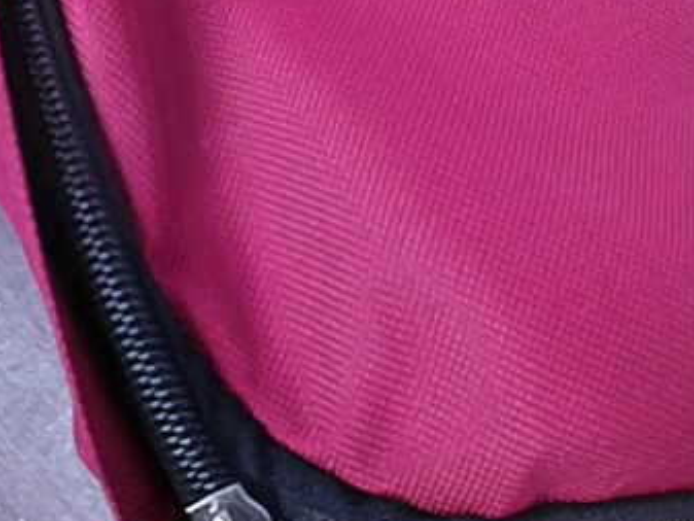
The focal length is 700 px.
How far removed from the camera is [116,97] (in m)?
0.109

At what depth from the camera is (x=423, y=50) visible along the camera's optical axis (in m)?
0.126

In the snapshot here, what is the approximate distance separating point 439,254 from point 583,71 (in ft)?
0.174

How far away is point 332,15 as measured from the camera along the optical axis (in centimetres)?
12.5

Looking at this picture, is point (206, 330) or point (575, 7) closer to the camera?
point (206, 330)

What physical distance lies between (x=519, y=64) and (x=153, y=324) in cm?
8.2

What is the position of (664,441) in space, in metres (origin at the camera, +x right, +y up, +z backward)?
(0.055, -0.031, -0.110)

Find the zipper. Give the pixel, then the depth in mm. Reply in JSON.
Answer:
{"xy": [66, 211], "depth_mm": 105}

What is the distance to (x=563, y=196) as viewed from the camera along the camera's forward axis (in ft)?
0.396

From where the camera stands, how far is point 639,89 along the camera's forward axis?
0.422 feet

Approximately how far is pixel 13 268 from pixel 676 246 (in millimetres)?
154

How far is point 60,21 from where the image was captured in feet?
0.354

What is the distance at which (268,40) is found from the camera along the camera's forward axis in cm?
12.1

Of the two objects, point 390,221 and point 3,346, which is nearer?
point 390,221

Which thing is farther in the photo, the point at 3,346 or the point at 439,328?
the point at 3,346

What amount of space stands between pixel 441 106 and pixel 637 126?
4.0cm

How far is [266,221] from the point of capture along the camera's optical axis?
110 millimetres

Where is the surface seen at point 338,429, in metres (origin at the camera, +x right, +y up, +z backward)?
(-0.001, -0.025, -0.103)
